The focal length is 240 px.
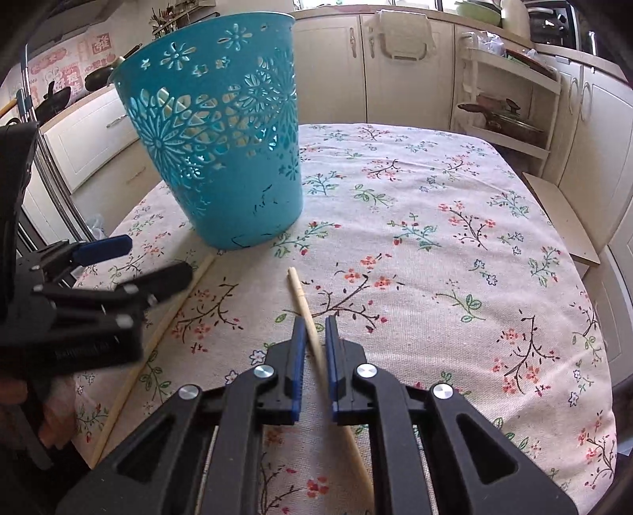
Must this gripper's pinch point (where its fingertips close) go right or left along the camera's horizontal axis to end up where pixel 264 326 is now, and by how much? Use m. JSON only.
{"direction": "left", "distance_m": 0.032}

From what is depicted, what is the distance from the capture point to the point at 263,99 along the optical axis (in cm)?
11.1

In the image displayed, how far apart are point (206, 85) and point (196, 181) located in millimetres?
61

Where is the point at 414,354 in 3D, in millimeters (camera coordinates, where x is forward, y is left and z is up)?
(111, -50, -45)

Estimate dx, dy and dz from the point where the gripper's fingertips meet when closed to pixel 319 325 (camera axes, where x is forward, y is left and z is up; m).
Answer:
(0.004, 0.000, 0.003)

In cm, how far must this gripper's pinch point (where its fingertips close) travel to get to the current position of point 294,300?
2.7

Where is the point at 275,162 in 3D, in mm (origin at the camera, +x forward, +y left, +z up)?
(147, 27, 67)

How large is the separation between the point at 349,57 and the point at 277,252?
3.236ft

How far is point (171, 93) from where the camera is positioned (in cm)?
8.3

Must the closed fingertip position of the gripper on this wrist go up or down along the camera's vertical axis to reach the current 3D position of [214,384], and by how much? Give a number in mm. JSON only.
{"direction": "down", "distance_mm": 28}

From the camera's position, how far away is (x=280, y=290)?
152 mm

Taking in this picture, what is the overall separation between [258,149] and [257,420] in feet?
0.448

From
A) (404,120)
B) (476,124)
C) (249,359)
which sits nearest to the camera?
(249,359)

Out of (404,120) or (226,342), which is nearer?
(226,342)

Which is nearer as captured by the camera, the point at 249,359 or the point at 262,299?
the point at 249,359

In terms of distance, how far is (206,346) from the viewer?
0.423 feet

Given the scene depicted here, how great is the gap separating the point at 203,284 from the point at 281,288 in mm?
60

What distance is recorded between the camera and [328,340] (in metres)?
0.102

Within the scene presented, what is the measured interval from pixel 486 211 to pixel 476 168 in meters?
0.091

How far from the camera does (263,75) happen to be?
101mm

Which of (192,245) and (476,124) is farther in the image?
(476,124)

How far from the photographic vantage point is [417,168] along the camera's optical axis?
23.2 cm

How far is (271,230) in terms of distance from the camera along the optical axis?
180 millimetres

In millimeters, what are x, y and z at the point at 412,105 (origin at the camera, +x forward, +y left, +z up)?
(790, -392, 655)

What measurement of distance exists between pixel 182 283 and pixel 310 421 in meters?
0.103

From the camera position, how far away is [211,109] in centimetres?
9.8

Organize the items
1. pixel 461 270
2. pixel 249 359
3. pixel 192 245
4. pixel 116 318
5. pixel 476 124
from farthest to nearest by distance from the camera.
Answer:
pixel 476 124 > pixel 192 245 > pixel 461 270 > pixel 249 359 > pixel 116 318
